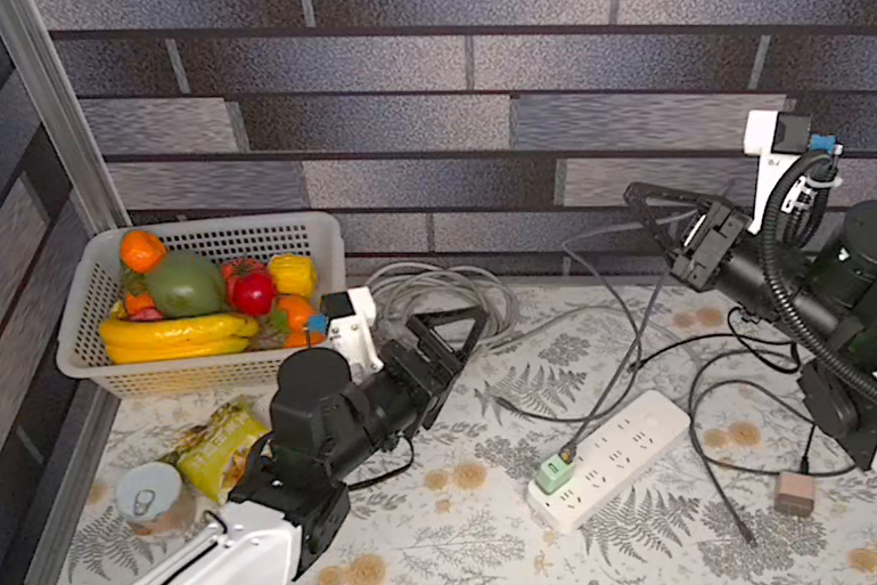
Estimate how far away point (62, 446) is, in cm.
106.9
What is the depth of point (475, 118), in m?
1.072
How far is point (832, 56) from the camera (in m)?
1.011
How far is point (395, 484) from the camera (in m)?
1.019
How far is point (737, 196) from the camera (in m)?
1.172
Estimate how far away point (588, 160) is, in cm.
111.8
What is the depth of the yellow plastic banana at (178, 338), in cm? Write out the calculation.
Edges: (103, 338), (254, 338)
True size ≈ 19.6 cm
Size in pixels = 254 - 103 = 151 px
Focal length ≈ 830 px
Distance from the camera = focal length × true size / size in pixels = 830 × 19.6 / 151 = 107.7 cm
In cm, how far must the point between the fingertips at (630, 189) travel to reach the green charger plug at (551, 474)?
38.3
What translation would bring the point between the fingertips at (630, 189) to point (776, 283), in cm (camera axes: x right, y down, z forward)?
9.7, 8.2, -6.4
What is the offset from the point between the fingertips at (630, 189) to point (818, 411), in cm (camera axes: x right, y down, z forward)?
11.9, 17.4, -8.6
